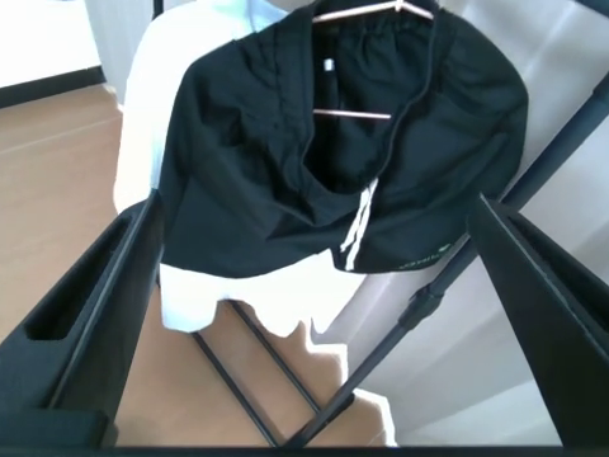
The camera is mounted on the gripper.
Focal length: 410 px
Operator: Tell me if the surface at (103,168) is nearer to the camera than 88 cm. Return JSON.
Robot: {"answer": false}
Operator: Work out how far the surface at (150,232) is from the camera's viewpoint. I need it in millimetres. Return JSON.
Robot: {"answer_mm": 130}
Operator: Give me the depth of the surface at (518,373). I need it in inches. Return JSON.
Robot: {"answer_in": 29.1}
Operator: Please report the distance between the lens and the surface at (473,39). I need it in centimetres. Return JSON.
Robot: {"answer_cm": 44.5}
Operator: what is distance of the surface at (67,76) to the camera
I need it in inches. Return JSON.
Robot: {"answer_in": 67.7}
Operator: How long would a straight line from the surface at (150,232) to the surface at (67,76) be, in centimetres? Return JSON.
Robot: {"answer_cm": 198.1}
